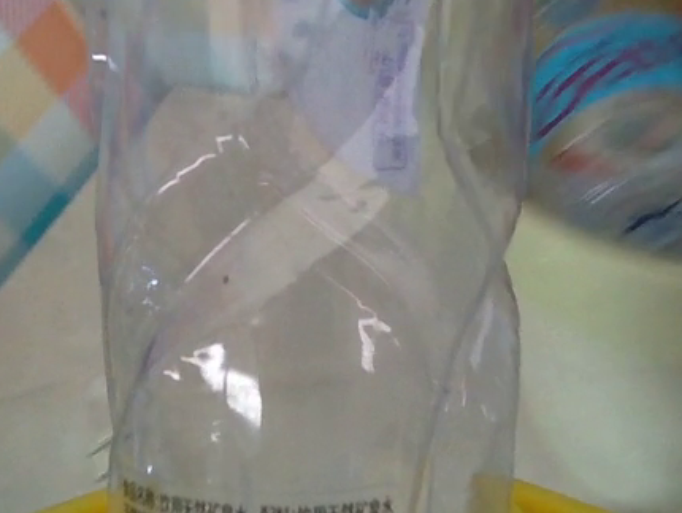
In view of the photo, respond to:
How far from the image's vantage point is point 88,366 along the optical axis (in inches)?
24.07

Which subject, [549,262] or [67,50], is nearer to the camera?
[549,262]

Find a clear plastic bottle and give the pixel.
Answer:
(308, 289)

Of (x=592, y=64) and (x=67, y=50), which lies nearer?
(x=592, y=64)

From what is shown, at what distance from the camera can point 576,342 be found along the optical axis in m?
0.23

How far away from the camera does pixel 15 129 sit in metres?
0.77

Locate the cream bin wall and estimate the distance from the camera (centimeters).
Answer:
(659, 369), 20.6 centimeters

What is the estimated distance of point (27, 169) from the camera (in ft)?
2.60

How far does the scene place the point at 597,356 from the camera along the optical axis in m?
0.23

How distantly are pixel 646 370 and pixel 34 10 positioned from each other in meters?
0.81

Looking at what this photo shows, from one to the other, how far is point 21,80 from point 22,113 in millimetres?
41

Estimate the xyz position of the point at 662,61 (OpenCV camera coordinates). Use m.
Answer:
(0.102, -0.062, 0.205)

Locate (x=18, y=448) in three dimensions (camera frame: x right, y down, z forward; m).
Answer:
(-0.312, 0.186, 0.575)

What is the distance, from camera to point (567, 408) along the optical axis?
0.981ft

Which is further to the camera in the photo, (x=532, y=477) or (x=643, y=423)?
(x=532, y=477)

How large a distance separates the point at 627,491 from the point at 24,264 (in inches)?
26.87

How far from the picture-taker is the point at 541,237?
18.7 centimetres

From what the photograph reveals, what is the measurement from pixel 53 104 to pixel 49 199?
12.7cm

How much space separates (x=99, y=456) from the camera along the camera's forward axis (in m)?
0.54
